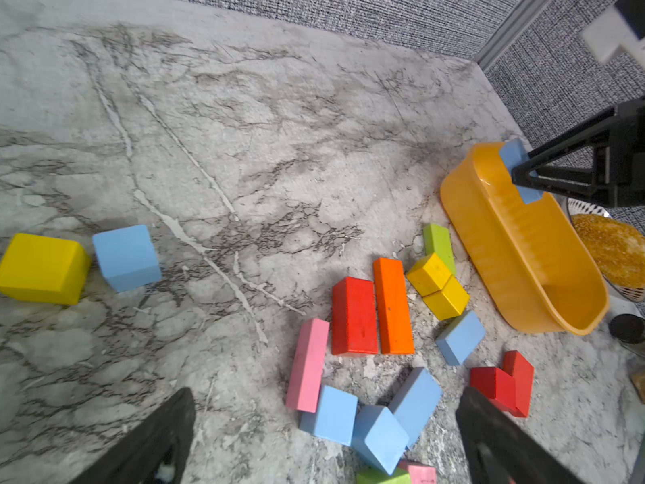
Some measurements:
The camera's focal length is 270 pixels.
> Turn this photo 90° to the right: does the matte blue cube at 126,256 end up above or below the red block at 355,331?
above
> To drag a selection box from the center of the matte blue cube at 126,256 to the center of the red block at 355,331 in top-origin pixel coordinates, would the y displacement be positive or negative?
positive
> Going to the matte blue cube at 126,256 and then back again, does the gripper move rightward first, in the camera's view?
no
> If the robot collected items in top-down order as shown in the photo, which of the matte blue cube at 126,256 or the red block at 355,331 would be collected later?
the red block
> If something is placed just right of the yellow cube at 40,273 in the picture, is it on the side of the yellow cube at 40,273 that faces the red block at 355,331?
yes
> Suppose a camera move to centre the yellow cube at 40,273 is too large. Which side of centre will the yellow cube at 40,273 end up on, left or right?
right
